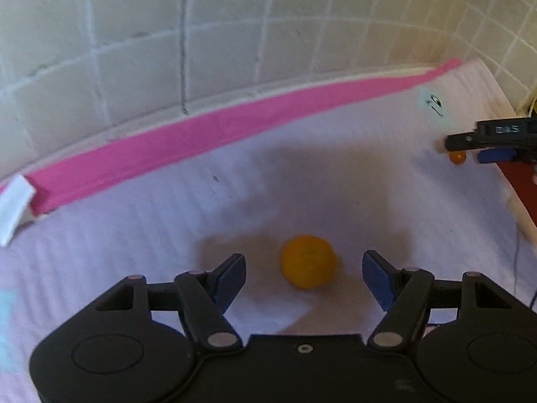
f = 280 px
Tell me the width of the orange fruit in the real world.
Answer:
3.9 centimetres
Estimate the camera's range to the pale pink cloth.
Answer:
22.6 centimetres
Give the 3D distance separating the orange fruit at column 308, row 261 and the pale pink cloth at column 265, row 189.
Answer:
7.5 centimetres
